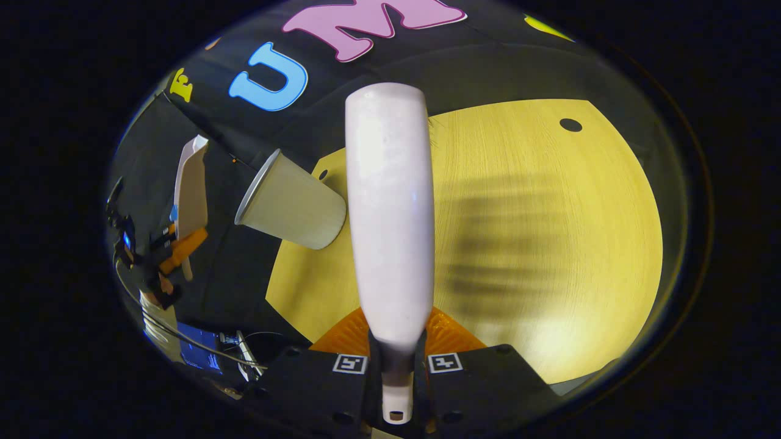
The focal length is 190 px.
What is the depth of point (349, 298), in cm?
37.9
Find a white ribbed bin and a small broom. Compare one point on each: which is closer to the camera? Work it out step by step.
White ribbed bin: pixel (293, 207), depth: about 38.0 cm
Small broom: pixel (390, 207), depth: about 7.5 cm
Compare the depths: 7.5 < 38.0
Closer to the camera: small broom
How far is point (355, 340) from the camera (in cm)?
7.9
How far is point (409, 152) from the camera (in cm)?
7.3
